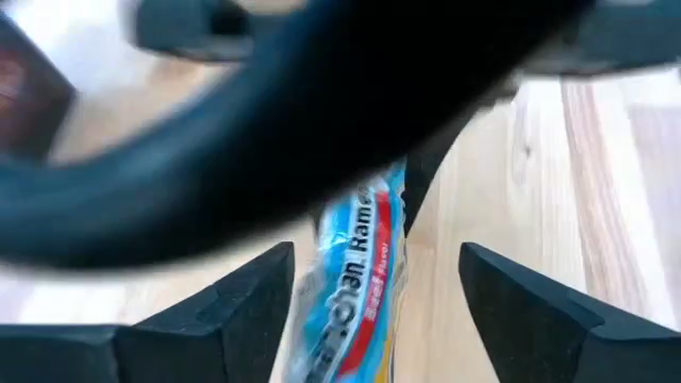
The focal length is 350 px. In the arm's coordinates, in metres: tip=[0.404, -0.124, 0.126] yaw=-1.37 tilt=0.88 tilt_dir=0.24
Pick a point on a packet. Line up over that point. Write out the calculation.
Packet: at (344, 330)
Where the gripper would land: (375, 261)
Error right in the image ~ -0.010 m
Error up in the image ~ -0.021 m
Image right, in the arm's axes = (cos(yaw), sin(yaw)) = (cos(-1.37), sin(-1.37)) = (0.199, -0.980)
Image up, in the arm's axes = (-sin(yaw), cos(yaw)) = (0.980, 0.199)
Move = error right * image right + error up * image up = -0.010 * (0.199, -0.980) + (-0.021) * (0.980, 0.199) = (-0.023, 0.006) m
Goal = tip + move = (0.404, -0.124) + (-0.023, 0.006) = (0.381, -0.118) m
Length of the move = sqrt((-0.023)**2 + 0.006**2) = 0.024 m
Lined up before the move (within 0.02 m)? 0.024 >= 0.02, so no
